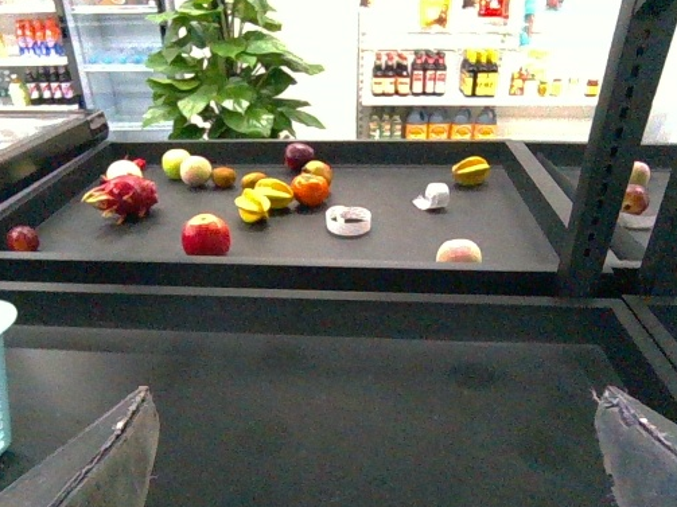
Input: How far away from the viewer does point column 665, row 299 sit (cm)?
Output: 83.6 cm
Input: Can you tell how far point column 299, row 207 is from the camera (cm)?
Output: 133.8 cm
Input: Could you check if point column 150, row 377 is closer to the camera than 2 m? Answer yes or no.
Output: yes
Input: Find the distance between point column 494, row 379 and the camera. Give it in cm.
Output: 75.4 cm
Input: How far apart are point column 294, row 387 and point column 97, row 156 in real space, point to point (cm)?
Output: 116.3 cm
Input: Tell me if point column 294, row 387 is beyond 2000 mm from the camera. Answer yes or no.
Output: no
